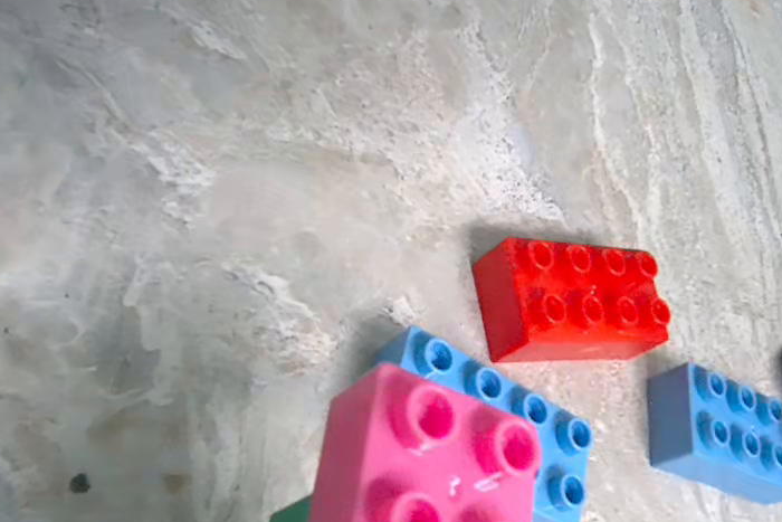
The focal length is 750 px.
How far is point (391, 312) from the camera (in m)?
0.214
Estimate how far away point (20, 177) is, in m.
0.170
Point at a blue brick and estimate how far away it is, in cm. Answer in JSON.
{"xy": [717, 430], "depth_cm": 24.9}
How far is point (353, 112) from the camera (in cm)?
23.0
